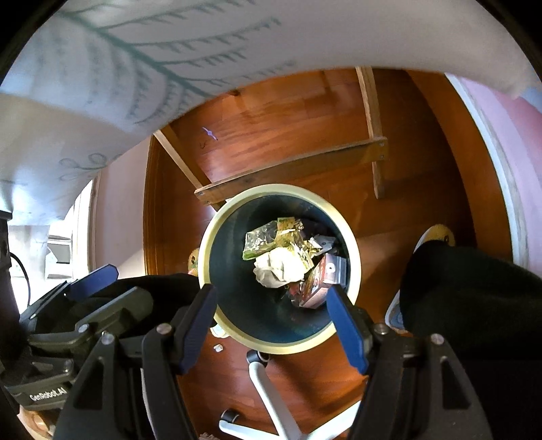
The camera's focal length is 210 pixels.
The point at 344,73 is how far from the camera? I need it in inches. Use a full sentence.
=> The point at 344,73 is at a depth of 20 in.
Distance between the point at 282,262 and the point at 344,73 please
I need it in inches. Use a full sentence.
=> The actual distance between the point at 282,262 and the point at 344,73 is close to 25 in.
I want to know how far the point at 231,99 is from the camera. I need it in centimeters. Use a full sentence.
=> Measured from the camera, the point at 231,99 is 64 cm away.
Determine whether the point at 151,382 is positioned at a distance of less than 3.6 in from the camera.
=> Yes
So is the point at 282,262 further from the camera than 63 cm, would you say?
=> No
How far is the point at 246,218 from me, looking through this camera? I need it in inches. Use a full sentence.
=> The point at 246,218 has a depth from the camera of 14 in.
